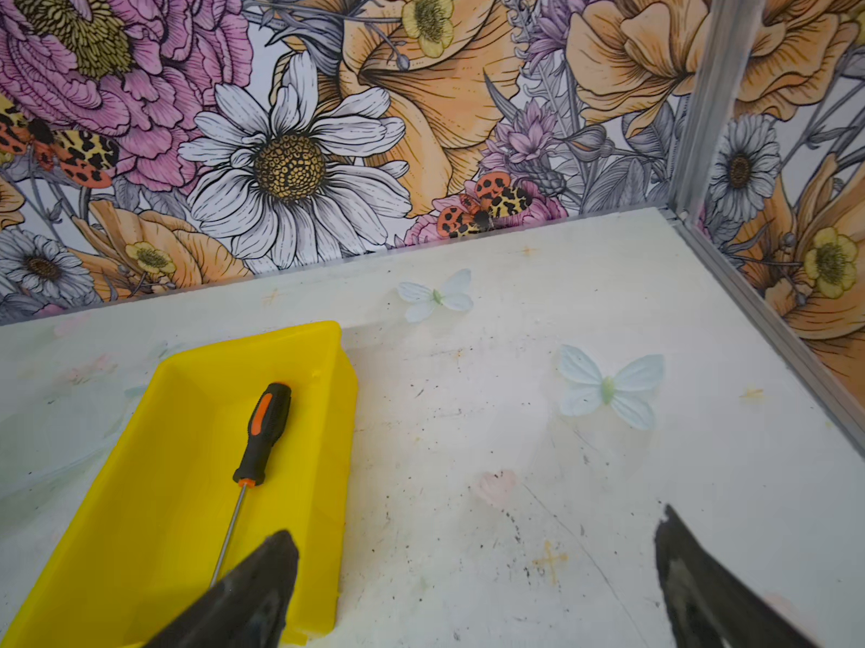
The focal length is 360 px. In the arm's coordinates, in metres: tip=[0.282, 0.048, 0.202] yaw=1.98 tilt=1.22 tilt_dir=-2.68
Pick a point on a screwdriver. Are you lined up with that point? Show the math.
Screwdriver: at (267, 423)
Where the gripper would land if it went straight down: (518, 638)
Gap right in the image ~ -0.221 m
Gap up in the image ~ 0.154 m
Image right, in the arm's axes = (cos(yaw), sin(yaw)) = (cos(1.98), sin(1.98)) = (-0.398, 0.917)
Image up, in the arm's axes = (-sin(yaw), cos(yaw)) = (-0.917, -0.398)
Move = gap right * image right + gap up * image up = -0.221 * (-0.398, 0.917) + 0.154 * (-0.917, -0.398) = (-0.053, -0.264) m
Goal = tip + move = (0.282, 0.048) + (-0.053, -0.264) = (0.229, -0.216) m
Length of the move = sqrt((-0.053)**2 + (-0.264)**2) = 0.269 m
Lined up (within 0.02 m)? 0.269 >= 0.02, so no
